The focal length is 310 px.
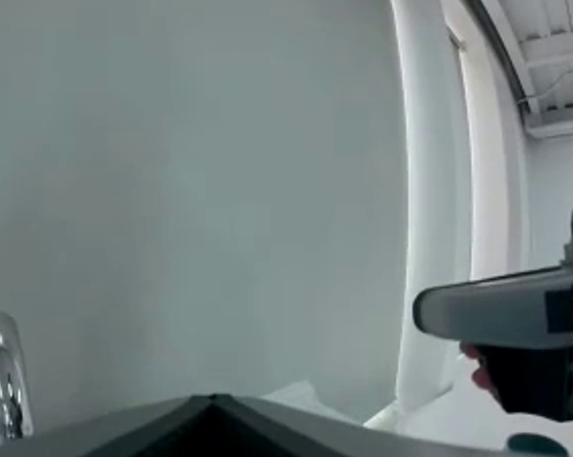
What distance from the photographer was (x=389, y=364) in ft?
3.74

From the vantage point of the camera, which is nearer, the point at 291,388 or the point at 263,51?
the point at 291,388

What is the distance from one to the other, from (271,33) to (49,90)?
55.5 centimetres

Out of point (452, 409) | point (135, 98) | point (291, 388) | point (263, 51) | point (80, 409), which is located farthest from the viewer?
point (452, 409)

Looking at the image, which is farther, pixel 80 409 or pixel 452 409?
pixel 452 409

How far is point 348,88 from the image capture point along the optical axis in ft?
3.12

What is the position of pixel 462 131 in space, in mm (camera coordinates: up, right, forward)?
(403, 742, 1239)

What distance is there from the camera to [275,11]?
736mm

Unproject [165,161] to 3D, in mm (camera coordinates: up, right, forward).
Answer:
(123, -210, 508)

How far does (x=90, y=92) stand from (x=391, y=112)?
1.06 m

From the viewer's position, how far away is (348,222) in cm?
91.3

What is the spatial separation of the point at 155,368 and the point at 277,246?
370 millimetres

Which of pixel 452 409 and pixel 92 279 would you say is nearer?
pixel 92 279

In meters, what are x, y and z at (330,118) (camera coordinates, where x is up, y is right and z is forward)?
(0.309, 0.129, 0.867)

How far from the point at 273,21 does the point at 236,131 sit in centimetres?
35.7

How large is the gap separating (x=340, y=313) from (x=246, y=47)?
0.74 meters

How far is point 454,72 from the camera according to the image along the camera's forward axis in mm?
1261

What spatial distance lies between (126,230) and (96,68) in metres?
0.29

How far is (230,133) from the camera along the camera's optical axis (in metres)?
0.61

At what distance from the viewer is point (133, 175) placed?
1.522 feet

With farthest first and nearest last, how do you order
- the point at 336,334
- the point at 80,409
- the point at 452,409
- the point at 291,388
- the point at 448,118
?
the point at 448,118 > the point at 452,409 > the point at 336,334 > the point at 291,388 > the point at 80,409

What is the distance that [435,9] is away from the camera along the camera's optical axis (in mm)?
1249

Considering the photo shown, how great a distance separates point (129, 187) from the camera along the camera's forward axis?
45.8 cm
